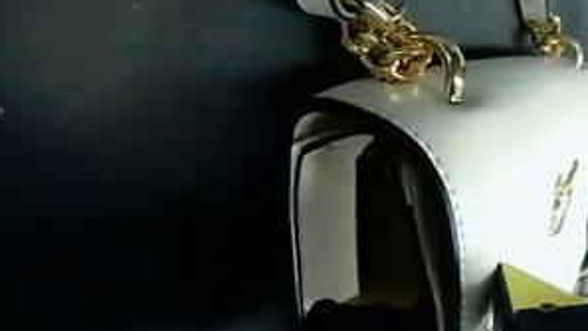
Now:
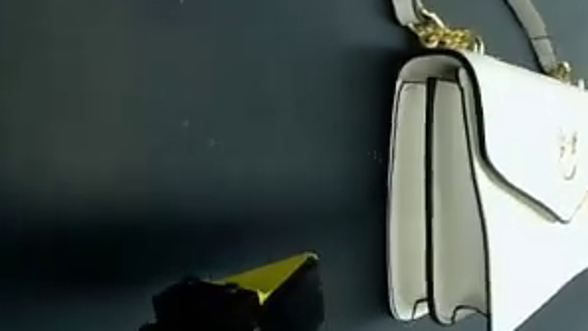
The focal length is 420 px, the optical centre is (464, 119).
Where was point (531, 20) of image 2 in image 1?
out of view
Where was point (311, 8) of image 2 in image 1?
out of view
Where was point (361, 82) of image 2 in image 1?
[261, 107]
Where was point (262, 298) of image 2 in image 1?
on the gripper
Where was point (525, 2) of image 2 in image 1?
out of view
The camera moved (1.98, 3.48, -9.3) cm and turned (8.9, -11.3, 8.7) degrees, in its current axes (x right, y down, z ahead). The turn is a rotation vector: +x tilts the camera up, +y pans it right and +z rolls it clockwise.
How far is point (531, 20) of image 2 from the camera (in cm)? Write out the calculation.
Match in image 1: out of view, so can't triangulate
Depth ≈ 30.2 cm
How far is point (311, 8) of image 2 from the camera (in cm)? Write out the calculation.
Match in image 1: out of view, so can't triangulate
Depth ≈ 16.8 cm
